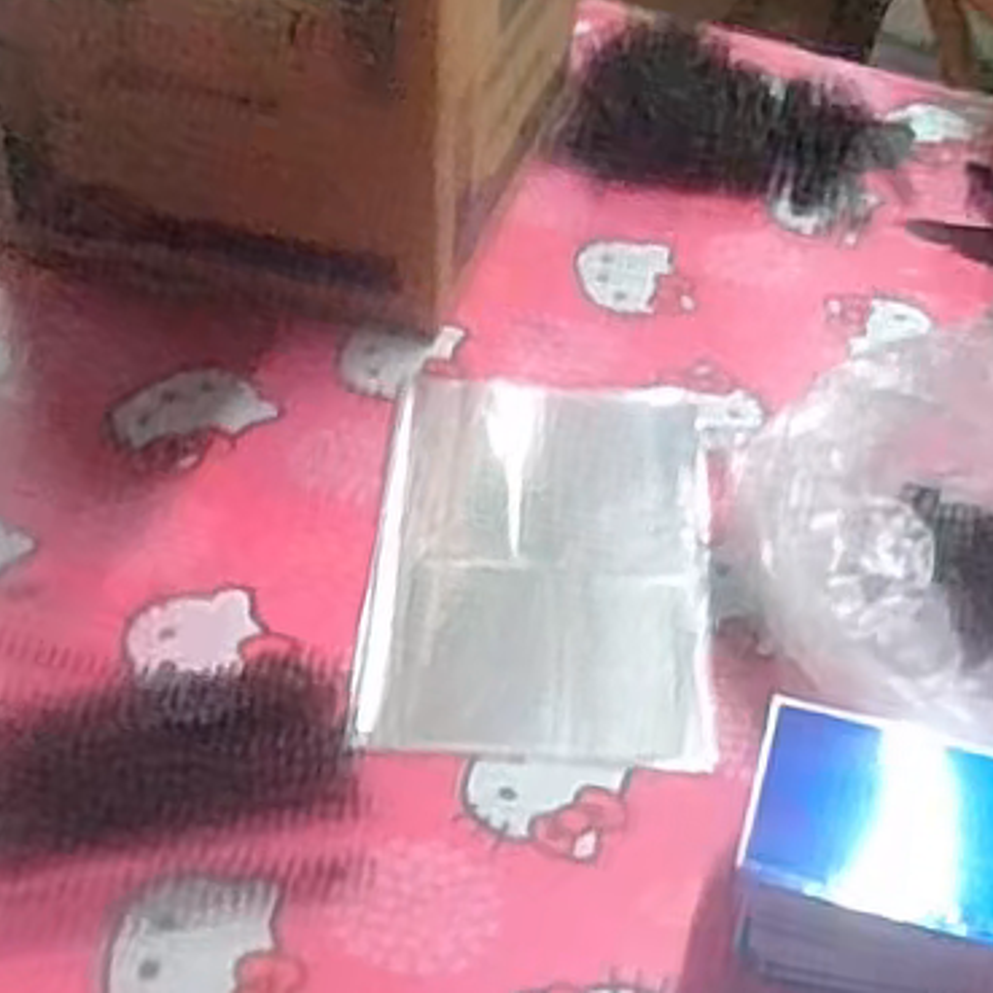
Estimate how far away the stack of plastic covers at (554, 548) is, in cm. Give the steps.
Edge pixels: (527, 383), (527, 759)
Physical size ≈ 19.4 cm
Apparent size = 759 − 383 = 376 px
Focal length ≈ 1550 px
Distance from the camera = focal length × physical size ÷ apparent size = 1550 × 19.4 ÷ 376 = 80.0 cm
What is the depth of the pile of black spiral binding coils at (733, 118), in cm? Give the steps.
Edge pixels: (574, 73), (894, 168)
Physical size ≈ 24.3 cm
Apparent size = √((894 − 574)² + (168 − 73)²) = 334 px
Distance from the camera = focal length × physical size ÷ apparent size = 1550 × 24.3 ÷ 334 = 112.8 cm
